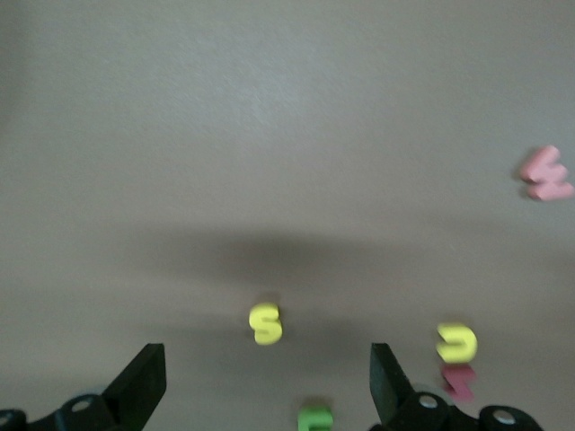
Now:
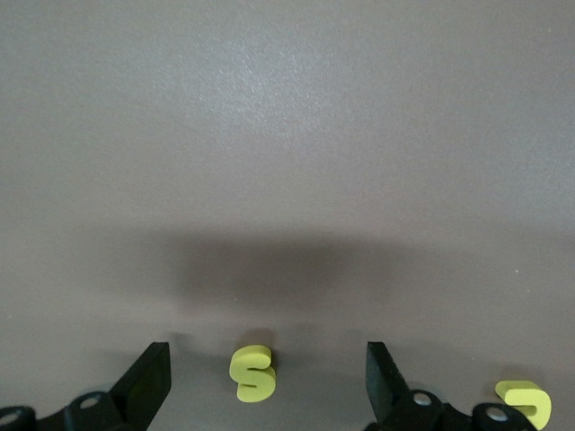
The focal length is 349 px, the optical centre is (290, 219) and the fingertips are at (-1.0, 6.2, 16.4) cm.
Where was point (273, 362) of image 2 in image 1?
[280, 314]
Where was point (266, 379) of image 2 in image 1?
[275, 327]
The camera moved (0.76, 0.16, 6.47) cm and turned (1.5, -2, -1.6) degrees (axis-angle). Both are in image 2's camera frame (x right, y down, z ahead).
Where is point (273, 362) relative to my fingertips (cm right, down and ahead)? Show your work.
In image 1: (280, 314)
Lens distortion: small
Without the rotation = (280, 314) rotated by (-1.5, 2, 1.6) degrees = (289, 324)
Disparity in y = 324 - 362 = -38 px
Pixels from centre = 324 - 219 = 105 px
Depth = (focal length * move down - pixels from centre * move ahead) / disparity = (349 * 0.16 - 105 * 6.47) / (-38) = (55.84 - 679.35) / (-38) = -623.51 / (-38) = 16.4 cm
Right of the camera = (x - centre x) * depth / focal length = (273 - 290) * 16.4 / 349 = -0.8 cm
Down from the camera = (y - centre y) * depth / focal length = (362 - 219) * 16.4 / 349 = 6.7 cm
Offset = (right, down, depth) - fingertips = (-0.8, 6.7, 16.4) - (-1.0, 6.2, 16.4) = (0.2, 0.5, 0.0) cm
Between the fingers? yes
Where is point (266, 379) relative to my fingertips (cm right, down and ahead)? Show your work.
In image 1: (275, 327)
Lens distortion: small
Without the rotation = (275, 327) rotated by (-1.5, 2, 1.6) degrees = (284, 337)
Disparity in y = 337 - 379 = -42 px
Pixels from centre = 337 - 219 = 118 px
Depth = (focal length * move down - pixels from centre * move ahead) / disparity = (349 * 0.16 - 118 * 6.47) / (-42) = (55.84 - 763.46) / (-42) = -707.62 / (-42) = 16.8 cm
Right of the camera = (x - centre x) * depth / focal length = (266 - 290) * 16.8 / 349 = -1.2 cm
Down from the camera = (y - centre y) * depth / focal length = (379 - 219) * 16.8 / 349 = 7.7 cm
Offset = (right, down, depth) - fingertips = (-1.2, 7.7, 16.8) - (-1.0, 6.2, 16.4) = (-0.2, 1.5, 0.4) cm
Between the fingers? maybe
